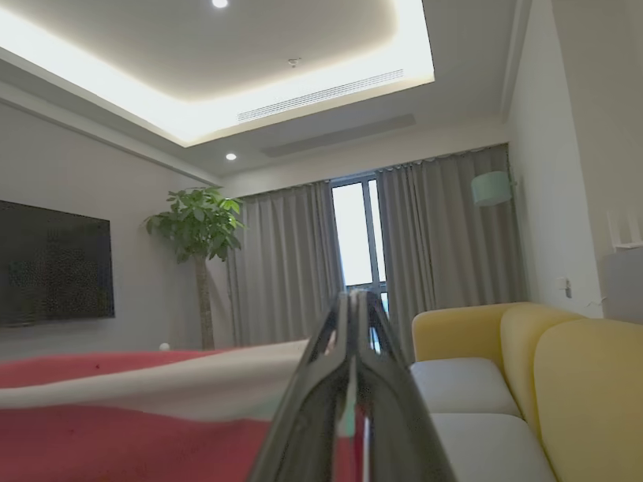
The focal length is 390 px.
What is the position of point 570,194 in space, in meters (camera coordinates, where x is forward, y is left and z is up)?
(1.717, -1.140, 0.217)

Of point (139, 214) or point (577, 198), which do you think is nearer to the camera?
point (577, 198)

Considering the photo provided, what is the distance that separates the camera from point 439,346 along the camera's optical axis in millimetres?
2593

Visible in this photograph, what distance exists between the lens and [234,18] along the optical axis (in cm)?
245.3

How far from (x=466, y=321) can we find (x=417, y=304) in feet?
3.306

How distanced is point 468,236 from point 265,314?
2.189 metres

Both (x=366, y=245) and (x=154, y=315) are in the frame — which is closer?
(x=154, y=315)

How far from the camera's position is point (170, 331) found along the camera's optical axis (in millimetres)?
3415

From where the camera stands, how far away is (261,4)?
2349 mm

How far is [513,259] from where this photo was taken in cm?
331.6

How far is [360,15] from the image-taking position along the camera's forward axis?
8.105 feet

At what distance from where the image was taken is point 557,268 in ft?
6.937

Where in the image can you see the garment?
[42,448]

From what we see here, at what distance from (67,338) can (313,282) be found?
2.117m

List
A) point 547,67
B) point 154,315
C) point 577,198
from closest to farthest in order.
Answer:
point 577,198 → point 547,67 → point 154,315

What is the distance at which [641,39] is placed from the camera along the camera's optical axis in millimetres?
1436

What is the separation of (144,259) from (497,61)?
3085 mm

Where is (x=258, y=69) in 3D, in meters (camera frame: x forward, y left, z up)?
(2.971, 0.454, 1.248)
